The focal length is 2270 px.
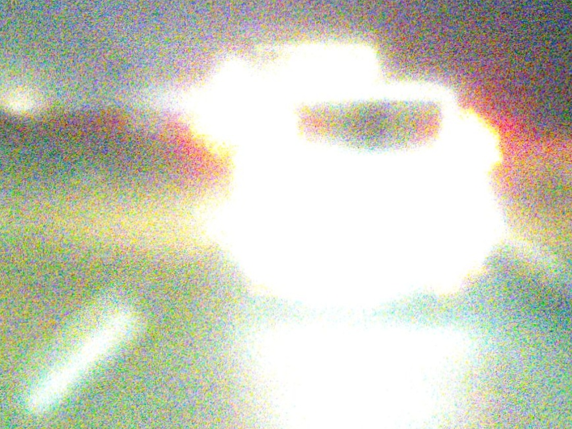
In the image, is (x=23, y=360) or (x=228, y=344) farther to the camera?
(x=228, y=344)

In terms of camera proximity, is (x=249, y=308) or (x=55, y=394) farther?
(x=249, y=308)

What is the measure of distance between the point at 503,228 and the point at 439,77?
1147 millimetres

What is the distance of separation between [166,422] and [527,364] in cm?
388

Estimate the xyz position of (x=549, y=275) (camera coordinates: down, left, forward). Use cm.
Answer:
(42, -182, 1569)

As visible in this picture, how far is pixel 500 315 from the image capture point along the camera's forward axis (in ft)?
51.6

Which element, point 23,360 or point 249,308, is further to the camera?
point 249,308

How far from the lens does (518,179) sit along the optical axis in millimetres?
15951

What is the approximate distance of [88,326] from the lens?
634 inches

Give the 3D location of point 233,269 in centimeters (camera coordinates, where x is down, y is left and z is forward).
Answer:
(38, 37, 1585)

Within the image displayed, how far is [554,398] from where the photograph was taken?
12733 mm

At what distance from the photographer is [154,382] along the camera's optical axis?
13222mm

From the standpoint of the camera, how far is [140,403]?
465 inches

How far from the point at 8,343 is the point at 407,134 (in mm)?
3151

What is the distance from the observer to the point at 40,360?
14168mm

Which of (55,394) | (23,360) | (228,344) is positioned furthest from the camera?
(228,344)

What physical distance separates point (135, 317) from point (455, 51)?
3269mm

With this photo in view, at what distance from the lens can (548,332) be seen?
52.1 ft

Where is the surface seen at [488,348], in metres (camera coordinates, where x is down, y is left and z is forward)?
(0.92, -1.39, 15.67)

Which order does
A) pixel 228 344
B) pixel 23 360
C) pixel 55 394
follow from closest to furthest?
1. pixel 55 394
2. pixel 23 360
3. pixel 228 344

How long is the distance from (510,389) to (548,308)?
2.48m

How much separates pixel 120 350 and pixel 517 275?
111 inches

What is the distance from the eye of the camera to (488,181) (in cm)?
1587
